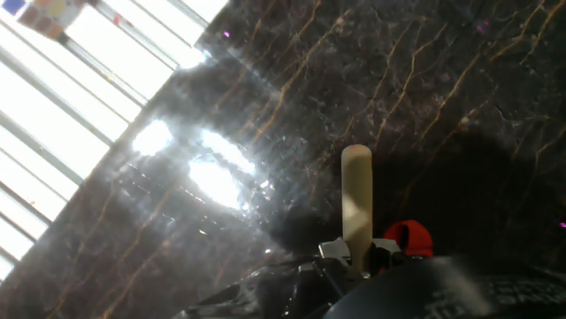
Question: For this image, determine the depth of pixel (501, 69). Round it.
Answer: About 38cm

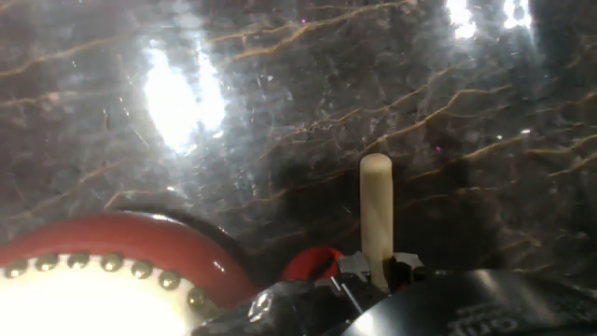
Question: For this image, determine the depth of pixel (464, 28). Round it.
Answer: About 27cm

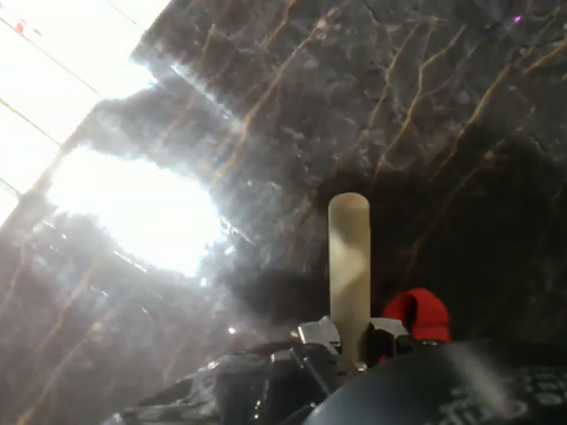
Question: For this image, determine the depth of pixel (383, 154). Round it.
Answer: About 38cm

